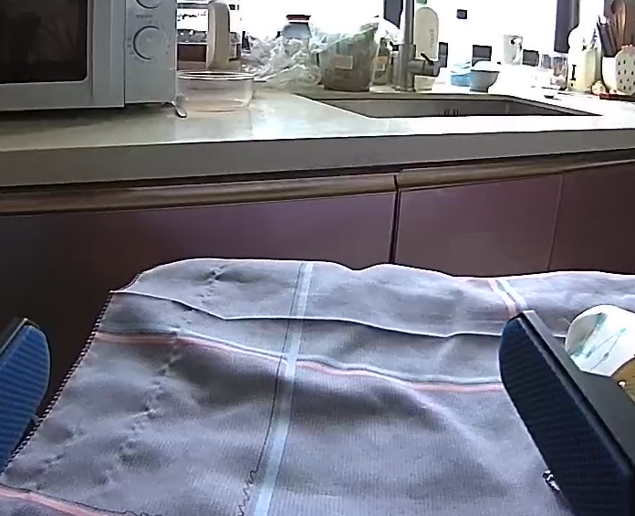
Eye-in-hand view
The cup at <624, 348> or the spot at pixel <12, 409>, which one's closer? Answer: The spot at pixel <12, 409>.
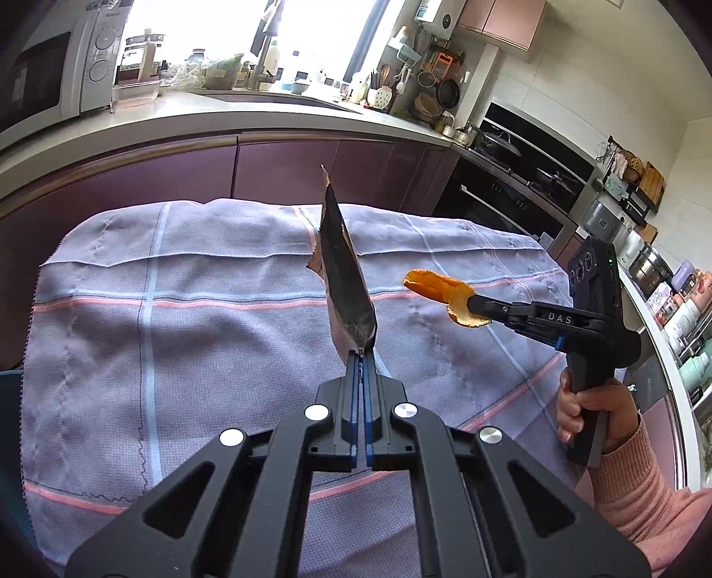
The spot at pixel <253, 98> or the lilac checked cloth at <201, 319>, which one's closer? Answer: The lilac checked cloth at <201, 319>.
